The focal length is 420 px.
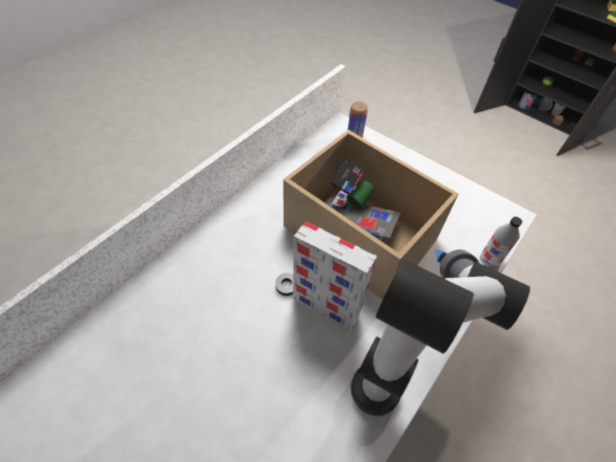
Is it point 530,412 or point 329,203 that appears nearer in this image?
point 329,203

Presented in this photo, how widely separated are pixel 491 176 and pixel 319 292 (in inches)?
67.85

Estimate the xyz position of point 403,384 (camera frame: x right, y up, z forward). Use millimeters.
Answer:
(197, -318, 876)

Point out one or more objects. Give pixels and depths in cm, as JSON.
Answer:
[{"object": "box", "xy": [330, 274], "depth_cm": 100.9}, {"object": "cup", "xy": [360, 195], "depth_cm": 131.4}]

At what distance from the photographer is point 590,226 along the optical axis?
87.19 inches

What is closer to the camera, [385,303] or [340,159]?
[385,303]

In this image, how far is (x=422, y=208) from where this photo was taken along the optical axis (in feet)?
4.295

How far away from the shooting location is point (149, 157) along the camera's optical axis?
7.879 feet

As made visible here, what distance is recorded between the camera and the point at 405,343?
0.647 meters

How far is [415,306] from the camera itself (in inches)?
21.73

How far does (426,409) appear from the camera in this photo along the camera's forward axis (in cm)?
163.1

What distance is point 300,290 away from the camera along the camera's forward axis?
3.790ft

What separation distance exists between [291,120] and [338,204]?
0.358 metres

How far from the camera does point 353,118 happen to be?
1.540 metres

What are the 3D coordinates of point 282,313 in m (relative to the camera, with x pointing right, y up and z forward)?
(-0.071, -0.231, 1.191)

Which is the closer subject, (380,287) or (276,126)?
(380,287)

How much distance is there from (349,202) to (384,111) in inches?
61.95

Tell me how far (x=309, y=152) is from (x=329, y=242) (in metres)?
0.705
